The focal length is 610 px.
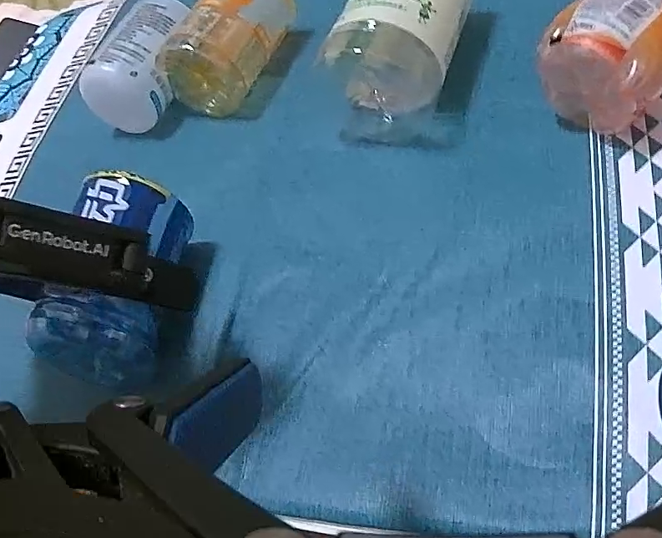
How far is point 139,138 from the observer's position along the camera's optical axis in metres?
0.392

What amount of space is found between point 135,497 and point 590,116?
25.1cm

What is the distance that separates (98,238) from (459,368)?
5.63 inches

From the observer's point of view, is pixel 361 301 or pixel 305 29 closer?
pixel 361 301

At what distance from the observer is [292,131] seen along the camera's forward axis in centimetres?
34.0

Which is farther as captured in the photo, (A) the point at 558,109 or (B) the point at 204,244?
(B) the point at 204,244

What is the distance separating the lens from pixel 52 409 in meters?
0.305

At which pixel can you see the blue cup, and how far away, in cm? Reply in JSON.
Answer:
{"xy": [96, 337], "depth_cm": 24.6}

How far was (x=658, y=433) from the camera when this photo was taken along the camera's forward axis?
0.196m

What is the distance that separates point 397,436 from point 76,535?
186mm

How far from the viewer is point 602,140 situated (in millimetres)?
266

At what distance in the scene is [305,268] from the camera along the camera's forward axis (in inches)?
11.41

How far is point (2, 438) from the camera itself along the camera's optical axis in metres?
0.083

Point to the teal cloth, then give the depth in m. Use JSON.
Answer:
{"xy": [406, 246], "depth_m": 0.276}

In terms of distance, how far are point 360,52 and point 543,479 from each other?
205 millimetres

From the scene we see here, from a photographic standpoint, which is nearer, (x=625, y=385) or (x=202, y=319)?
(x=625, y=385)

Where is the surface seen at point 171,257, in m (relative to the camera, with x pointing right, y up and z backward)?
(-0.075, 0.004, -0.287)

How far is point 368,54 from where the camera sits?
0.282 m

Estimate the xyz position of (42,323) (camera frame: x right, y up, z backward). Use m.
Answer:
(-0.125, -0.025, -0.247)
